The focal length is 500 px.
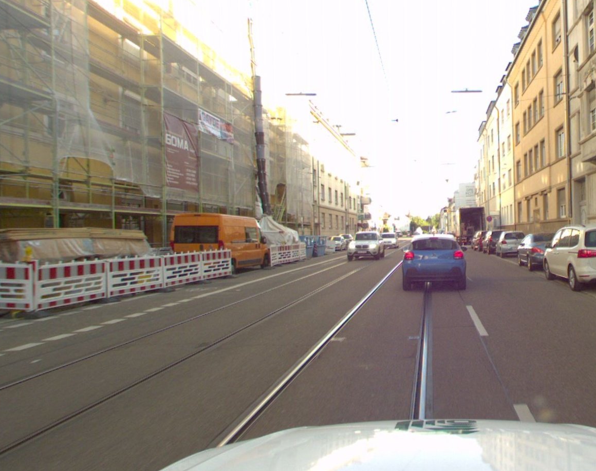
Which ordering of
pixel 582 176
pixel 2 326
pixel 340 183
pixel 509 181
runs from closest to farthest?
1. pixel 2 326
2. pixel 582 176
3. pixel 509 181
4. pixel 340 183

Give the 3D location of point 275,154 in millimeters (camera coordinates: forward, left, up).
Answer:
(36999, 1178, 5694)

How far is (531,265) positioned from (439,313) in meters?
10.2

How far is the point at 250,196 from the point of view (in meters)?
30.9

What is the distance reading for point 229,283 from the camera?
17584 mm

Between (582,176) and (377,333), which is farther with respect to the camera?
(582,176)

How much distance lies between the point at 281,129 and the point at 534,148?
18.2 meters

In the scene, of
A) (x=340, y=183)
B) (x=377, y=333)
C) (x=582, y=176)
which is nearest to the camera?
(x=377, y=333)

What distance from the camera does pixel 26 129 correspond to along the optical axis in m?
17.9

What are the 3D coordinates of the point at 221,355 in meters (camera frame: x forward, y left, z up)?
(6.93, 0.88, -1.53)

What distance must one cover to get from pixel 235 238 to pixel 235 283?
4.08 m

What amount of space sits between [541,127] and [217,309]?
89.0 ft

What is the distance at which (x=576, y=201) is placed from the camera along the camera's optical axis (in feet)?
76.8

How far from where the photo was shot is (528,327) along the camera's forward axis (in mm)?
7331

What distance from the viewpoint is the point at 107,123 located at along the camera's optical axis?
1957 cm

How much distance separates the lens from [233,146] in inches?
1118

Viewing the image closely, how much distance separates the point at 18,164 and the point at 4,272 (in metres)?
3.89

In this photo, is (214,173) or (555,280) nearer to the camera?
(555,280)

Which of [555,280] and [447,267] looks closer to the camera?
[447,267]

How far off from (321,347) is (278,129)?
31252 millimetres

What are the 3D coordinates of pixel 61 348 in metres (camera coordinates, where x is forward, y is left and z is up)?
(8.30, 3.19, -1.59)

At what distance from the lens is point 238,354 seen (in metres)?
6.93

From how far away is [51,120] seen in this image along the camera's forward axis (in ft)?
53.1
